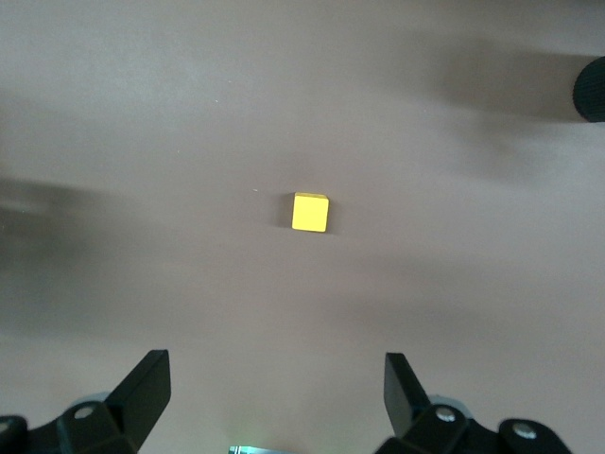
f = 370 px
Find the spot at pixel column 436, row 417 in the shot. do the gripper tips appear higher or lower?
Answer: In the shot, the gripper tips appear higher than the spot at pixel column 436, row 417.
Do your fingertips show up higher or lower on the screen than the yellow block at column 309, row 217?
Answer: The fingertips are lower in the camera image.
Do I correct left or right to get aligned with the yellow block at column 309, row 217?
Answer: right
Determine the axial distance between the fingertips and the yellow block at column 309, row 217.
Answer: About 379 mm, forward only.
